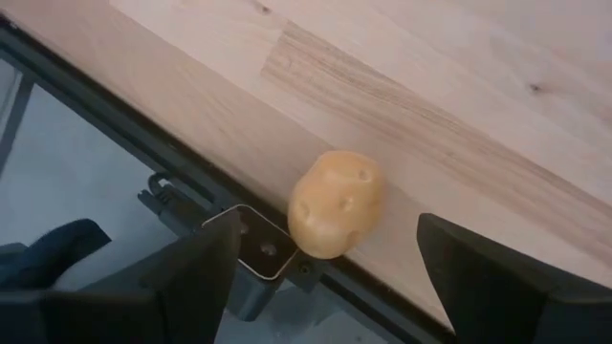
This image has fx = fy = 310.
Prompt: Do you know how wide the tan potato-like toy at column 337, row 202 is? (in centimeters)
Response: I'd put it at 5.6 cm.

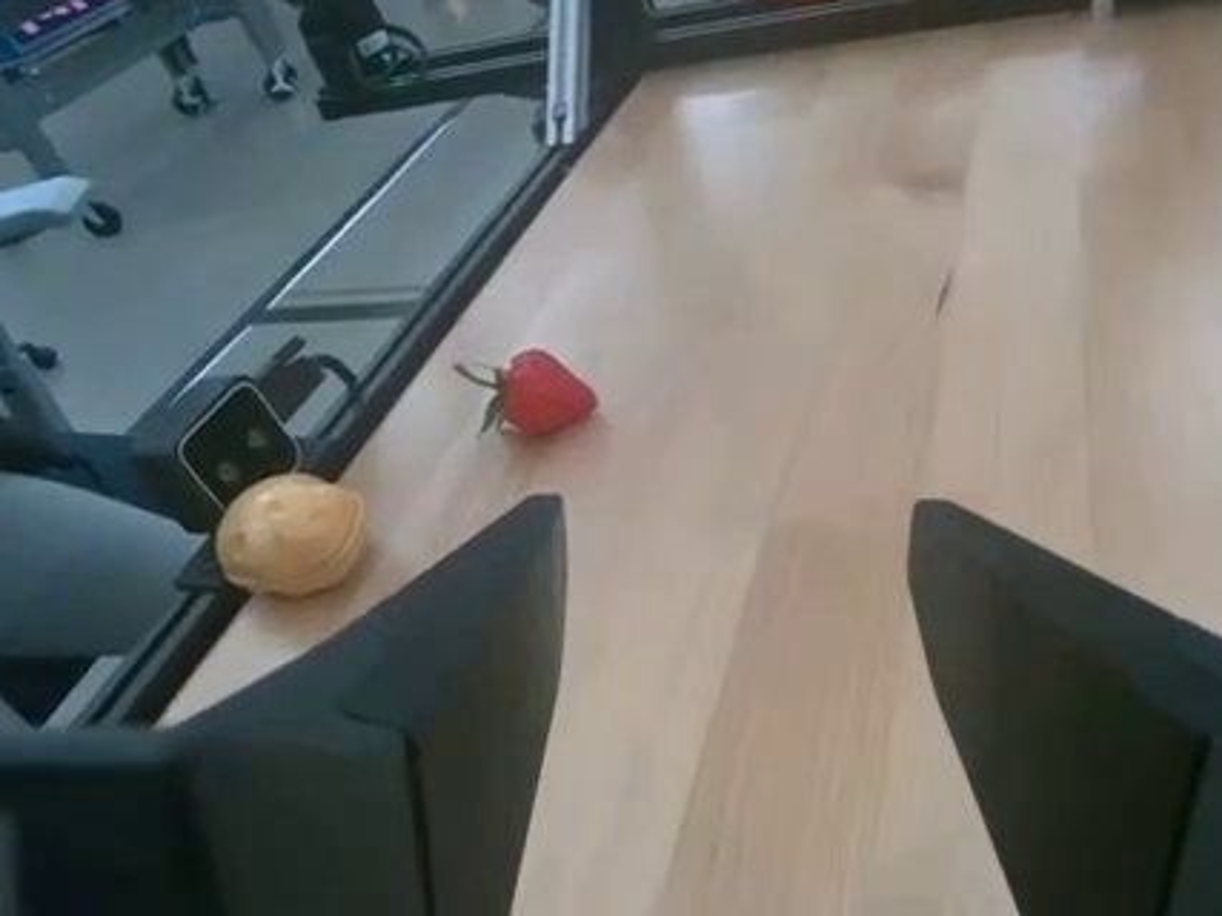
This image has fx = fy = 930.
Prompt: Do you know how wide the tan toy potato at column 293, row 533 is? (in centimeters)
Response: I'd put it at 5.3 cm.

